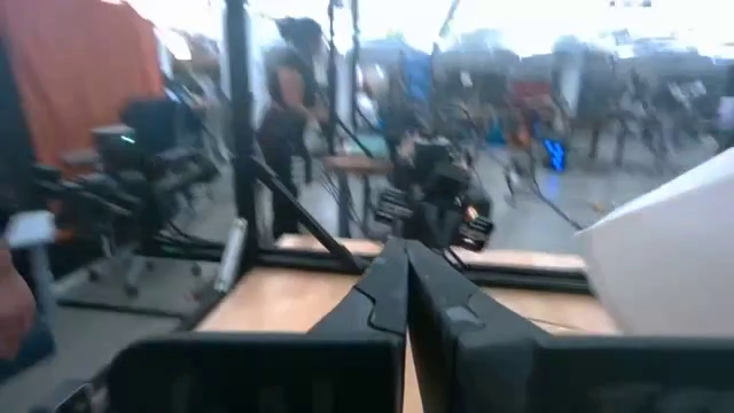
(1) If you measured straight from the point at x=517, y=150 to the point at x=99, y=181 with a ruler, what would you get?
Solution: About 4.281 m, straight-line.
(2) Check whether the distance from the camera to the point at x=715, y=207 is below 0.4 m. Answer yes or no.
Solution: yes
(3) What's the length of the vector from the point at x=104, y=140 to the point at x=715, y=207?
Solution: ~1.192 m
